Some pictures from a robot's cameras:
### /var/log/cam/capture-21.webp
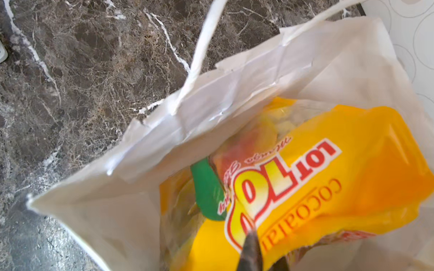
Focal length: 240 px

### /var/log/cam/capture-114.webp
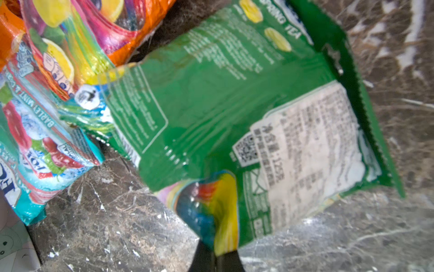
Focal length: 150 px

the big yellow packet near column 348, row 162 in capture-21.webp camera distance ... 86 mm
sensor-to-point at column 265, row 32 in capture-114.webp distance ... 77 mm
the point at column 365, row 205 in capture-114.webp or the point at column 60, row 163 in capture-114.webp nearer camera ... The point at column 365, row 205 in capture-114.webp
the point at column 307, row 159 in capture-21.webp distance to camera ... 93 mm
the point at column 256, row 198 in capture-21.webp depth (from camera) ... 95 mm
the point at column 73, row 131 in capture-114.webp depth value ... 121 mm
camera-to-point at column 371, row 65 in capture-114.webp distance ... 94 mm
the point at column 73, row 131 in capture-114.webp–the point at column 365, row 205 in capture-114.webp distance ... 222 mm
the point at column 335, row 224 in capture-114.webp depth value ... 110 mm
